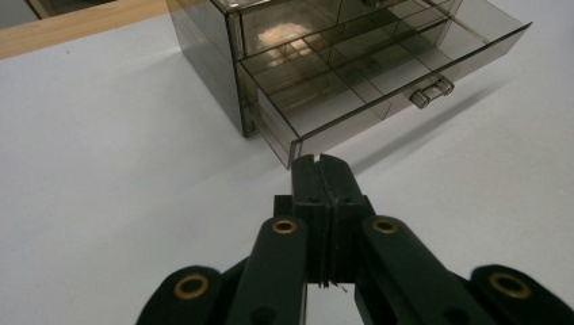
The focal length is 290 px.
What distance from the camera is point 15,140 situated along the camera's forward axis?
228 millimetres

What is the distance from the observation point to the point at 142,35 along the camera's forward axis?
306 mm

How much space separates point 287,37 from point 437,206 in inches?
6.15

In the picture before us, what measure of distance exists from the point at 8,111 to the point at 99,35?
114mm

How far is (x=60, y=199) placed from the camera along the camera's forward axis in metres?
0.201

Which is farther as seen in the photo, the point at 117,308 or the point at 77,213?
the point at 77,213

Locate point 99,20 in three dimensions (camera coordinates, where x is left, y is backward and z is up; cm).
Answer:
(22.8, -35.3, 17.2)

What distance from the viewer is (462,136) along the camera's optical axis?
247 mm

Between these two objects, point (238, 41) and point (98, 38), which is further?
point (98, 38)

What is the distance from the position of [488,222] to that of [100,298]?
254 mm

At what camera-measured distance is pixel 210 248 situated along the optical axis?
188 mm

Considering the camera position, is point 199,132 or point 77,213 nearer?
point 77,213

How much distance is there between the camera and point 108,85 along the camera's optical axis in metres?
0.264

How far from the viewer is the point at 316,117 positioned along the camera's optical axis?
25.0 centimetres

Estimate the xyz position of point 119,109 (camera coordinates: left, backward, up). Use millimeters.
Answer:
(143, -249, 46)

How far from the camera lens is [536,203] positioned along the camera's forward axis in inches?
8.39

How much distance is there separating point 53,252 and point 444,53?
1.233ft
